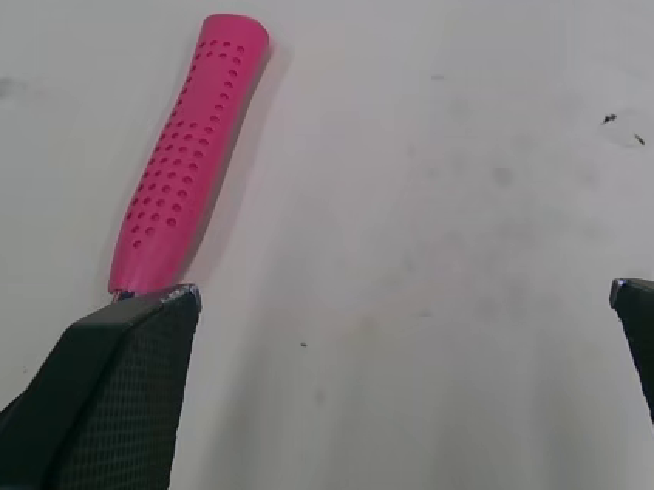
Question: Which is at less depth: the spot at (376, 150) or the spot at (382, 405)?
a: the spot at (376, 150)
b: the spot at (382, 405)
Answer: b

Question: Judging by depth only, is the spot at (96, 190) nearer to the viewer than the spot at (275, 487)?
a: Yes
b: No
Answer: b

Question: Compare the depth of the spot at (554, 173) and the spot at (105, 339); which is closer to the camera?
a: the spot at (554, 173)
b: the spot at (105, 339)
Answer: b

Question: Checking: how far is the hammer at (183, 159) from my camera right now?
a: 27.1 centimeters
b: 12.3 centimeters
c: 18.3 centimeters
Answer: c

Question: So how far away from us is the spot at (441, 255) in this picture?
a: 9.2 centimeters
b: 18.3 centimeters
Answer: b

